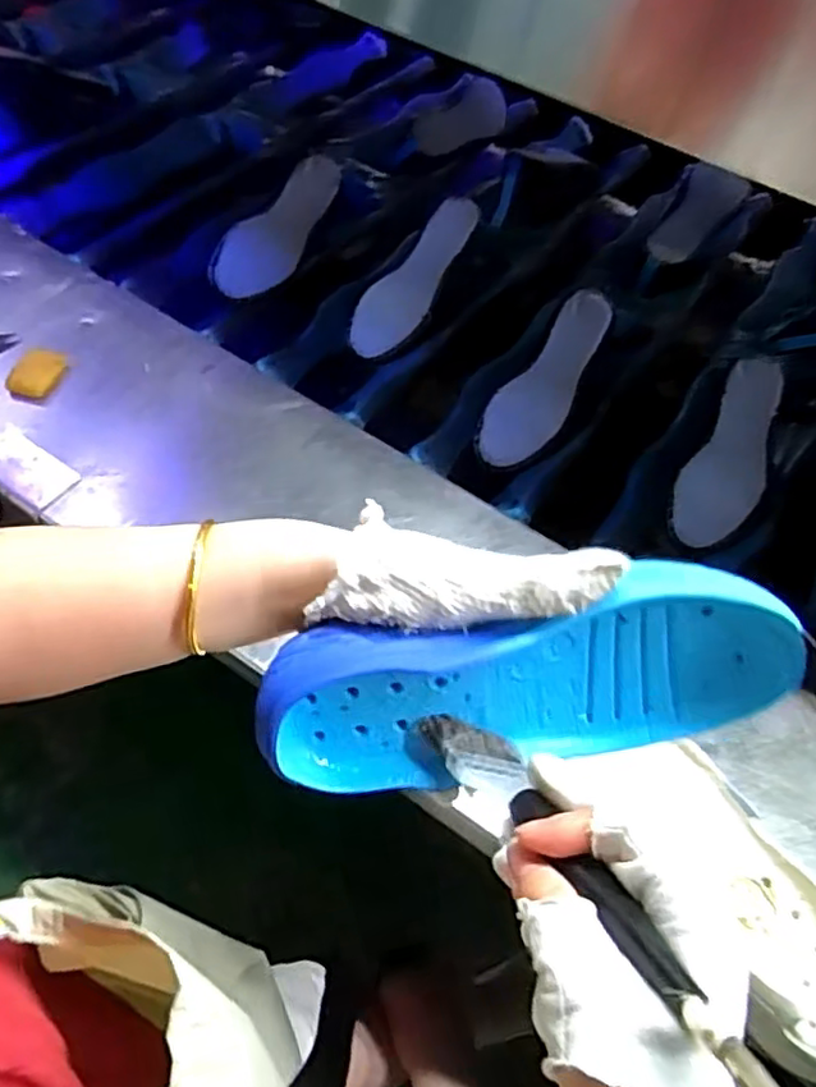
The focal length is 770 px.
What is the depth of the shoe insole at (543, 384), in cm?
76.4
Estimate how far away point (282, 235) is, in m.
0.844
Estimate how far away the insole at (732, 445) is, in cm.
72.9
